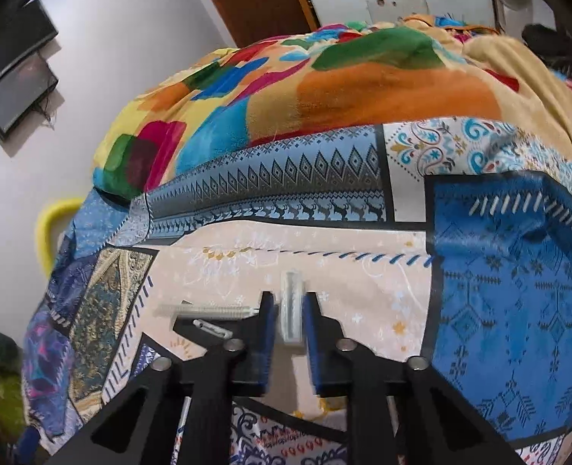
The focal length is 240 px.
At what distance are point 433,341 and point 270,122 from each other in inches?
8.35

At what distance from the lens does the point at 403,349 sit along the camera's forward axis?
0.316ft

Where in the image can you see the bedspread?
[501, 295]

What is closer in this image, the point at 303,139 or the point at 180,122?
the point at 303,139

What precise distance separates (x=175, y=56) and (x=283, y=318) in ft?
6.549

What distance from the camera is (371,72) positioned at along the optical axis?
0.171 meters

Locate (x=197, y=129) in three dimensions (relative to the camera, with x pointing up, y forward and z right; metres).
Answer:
(0.164, 0.326, -0.139)

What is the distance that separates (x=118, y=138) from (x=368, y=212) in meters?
0.537

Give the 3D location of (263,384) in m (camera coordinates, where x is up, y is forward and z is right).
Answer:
(-0.048, 0.063, -0.007)

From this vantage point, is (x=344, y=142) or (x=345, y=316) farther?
(x=344, y=142)

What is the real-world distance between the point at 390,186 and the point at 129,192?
478 millimetres

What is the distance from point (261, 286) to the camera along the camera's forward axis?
0.142m

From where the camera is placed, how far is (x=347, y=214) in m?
0.196

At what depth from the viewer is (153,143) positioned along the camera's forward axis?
377 mm

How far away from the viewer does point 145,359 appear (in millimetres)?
142

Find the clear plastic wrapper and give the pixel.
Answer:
[291,313]

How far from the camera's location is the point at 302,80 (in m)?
0.189

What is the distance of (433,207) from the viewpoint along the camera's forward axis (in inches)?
6.05

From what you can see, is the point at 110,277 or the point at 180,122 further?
the point at 180,122
